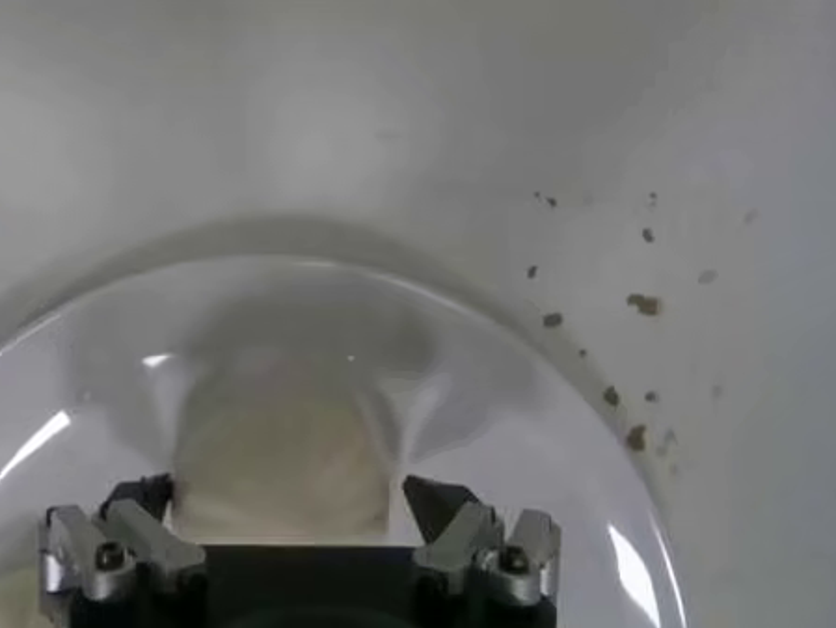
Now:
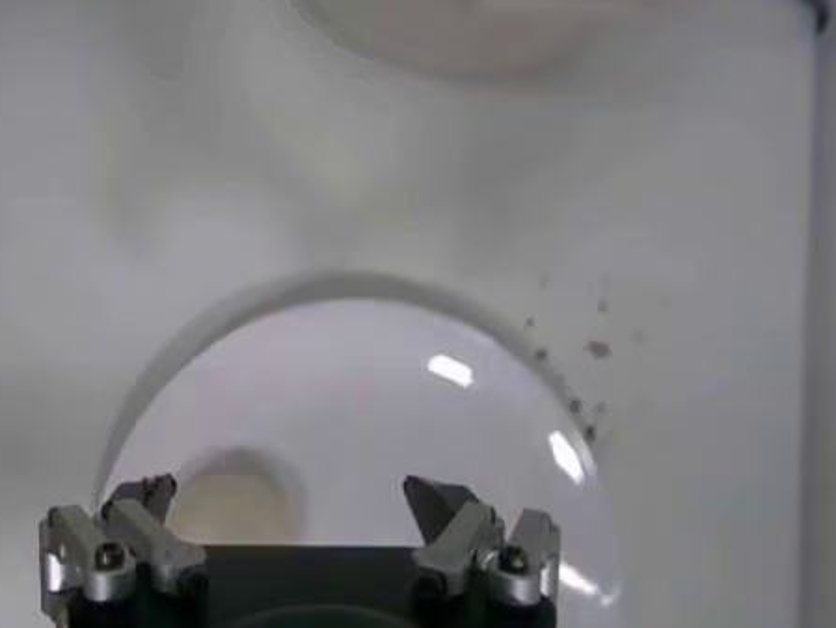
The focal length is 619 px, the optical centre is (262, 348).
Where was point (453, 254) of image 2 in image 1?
[403, 172]
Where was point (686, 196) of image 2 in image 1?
[773, 51]
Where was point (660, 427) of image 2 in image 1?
[743, 421]
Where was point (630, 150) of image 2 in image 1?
out of view
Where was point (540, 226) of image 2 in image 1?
[541, 117]
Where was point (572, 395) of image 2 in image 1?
[604, 381]
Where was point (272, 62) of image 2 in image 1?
out of view
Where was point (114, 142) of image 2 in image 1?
out of view
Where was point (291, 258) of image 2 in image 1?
[141, 199]
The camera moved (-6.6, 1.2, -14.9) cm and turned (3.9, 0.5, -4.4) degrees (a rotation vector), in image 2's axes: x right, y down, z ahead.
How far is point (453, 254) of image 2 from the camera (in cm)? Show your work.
Same point in image 1: (403, 172)
Lens distortion: small
With the camera's turn undone = (403, 172) rotated by (-3.9, -0.5, 4.4) degrees = (406, 228)
Shift in x = 406 - 453 = -47 px
Pixels from centre = 406 - 262 = 144 px
Depth = (focal length × move right - pixels from centre × move ahead) / shift = (619 × (-6.6) - 144 × (-14.9)) / (-47) = (-4085.4 - (-2145.6)) / (-47) = -1939.8 / (-47) = 41.3 cm
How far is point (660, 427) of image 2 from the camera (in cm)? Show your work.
Same point in image 1: (743, 421)
Lens distortion: small
With the camera's turn undone = (743, 421) rotated by (-3.9, -0.5, 4.4) degrees = (732, 500)
Shift in y = 500 - 427 = 73 px
Pixels from centre = 500 - 348 = 152 px
Depth = (focal length × move down - pixels from centre × move ahead) / shift = (619 × 1.2 - 152 × (-14.9)) / 73 = (742.8 - (-2264.8)) / 73 = 3007.6 / 73 = 41.2 cm
